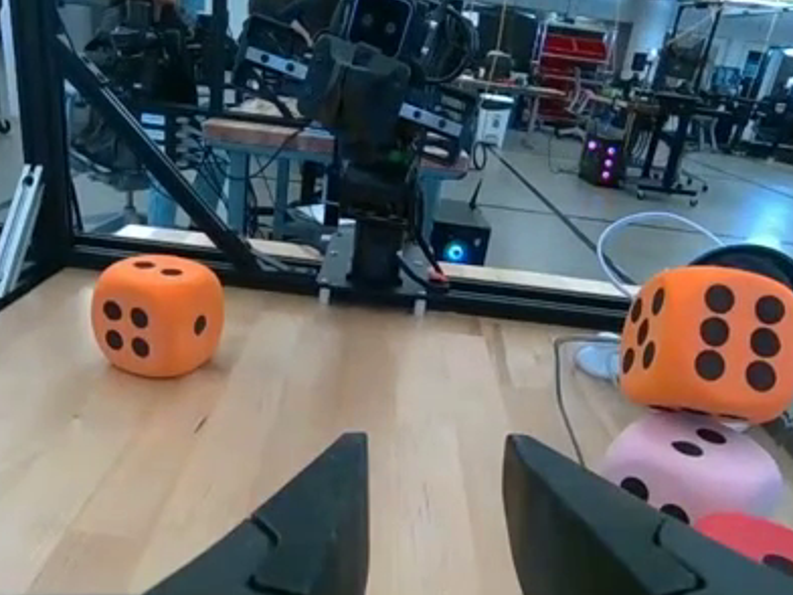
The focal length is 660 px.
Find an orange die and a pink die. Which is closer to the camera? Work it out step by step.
Orange die: pixel (158, 294), depth ≈ 50.0 cm
Pink die: pixel (680, 462), depth ≈ 35.3 cm
Compare the depths: 35.3 < 50.0
Closer to the camera: pink die
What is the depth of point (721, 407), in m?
0.339
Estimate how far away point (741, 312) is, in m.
0.341
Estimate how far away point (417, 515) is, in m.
0.416
